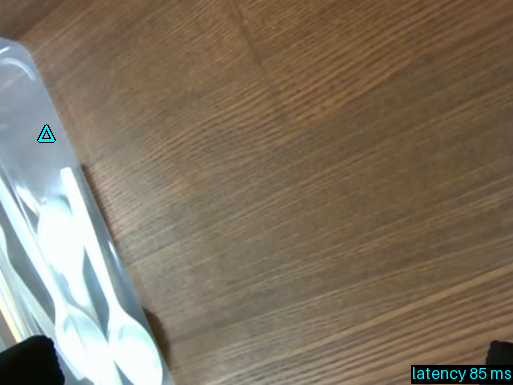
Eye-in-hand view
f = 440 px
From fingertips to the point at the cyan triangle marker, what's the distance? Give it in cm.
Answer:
27.1 centimetres
